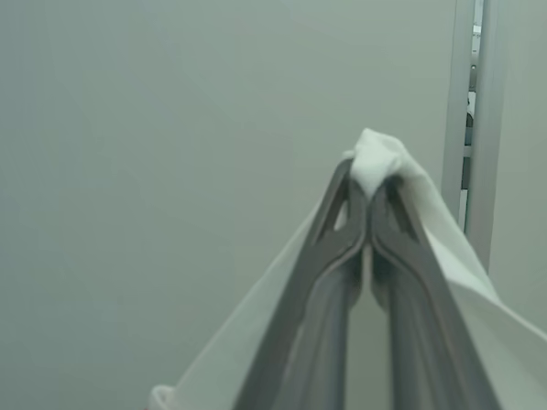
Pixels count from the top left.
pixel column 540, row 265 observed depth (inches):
23.8
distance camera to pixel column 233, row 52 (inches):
22.1
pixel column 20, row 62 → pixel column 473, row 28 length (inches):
22.6
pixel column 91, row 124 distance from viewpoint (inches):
22.6
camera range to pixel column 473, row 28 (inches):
21.8
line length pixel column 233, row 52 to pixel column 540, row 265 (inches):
20.5
